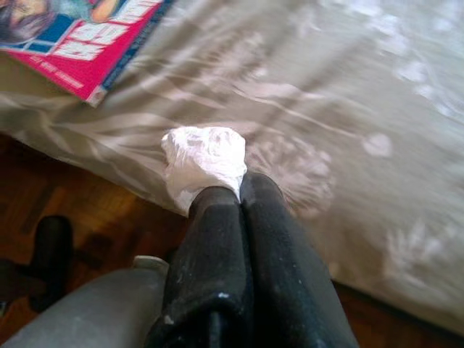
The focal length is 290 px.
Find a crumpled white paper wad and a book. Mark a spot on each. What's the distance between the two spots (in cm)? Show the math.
Crumpled white paper wad: at (204, 162), depth ~ 9.3 cm
Book: at (80, 35), depth ~ 23.7 cm
Gap across the image ~ 15.8 cm
Depth gap = 23.7 - 9.3 = 14.4 cm
Total distance = sqrt(gap across the image**2 + depth gap**2) = sqrt(15.8**2 + 14.4**2) = 21.4 cm
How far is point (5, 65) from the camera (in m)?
0.246
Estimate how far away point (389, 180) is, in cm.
25.6
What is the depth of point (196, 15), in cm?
24.8
